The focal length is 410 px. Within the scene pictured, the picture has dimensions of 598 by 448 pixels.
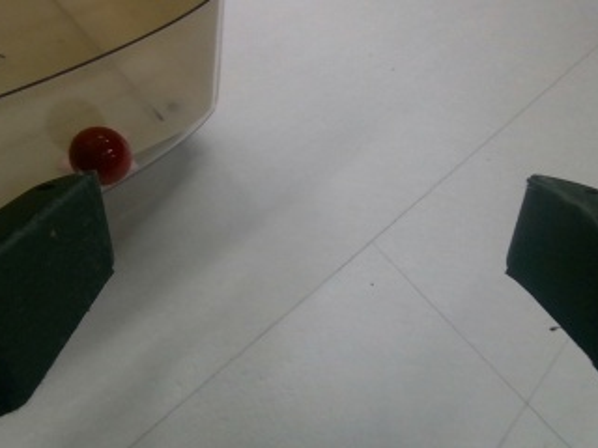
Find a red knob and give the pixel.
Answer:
[99,152]

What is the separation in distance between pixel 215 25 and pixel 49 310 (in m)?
0.10

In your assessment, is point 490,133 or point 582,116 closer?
point 490,133

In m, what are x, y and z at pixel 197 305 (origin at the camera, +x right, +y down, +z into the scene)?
(-0.040, 0.032, 0.159)

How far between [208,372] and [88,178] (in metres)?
0.10

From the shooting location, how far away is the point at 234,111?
20.8 centimetres

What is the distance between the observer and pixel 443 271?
0.19m

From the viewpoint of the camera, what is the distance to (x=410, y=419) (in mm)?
159

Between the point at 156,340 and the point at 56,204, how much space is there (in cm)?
9.4

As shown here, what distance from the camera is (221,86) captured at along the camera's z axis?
214mm

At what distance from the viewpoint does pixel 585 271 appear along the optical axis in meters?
0.07

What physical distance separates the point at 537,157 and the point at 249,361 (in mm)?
202

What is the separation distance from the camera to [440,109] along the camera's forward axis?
243mm

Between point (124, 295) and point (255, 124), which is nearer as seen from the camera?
point (124, 295)

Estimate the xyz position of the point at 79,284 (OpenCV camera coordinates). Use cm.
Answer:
(-4.2, 1.2, 7.5)

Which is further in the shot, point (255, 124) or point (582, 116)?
point (582, 116)

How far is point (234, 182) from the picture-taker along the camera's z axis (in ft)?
0.62

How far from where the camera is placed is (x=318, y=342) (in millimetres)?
164
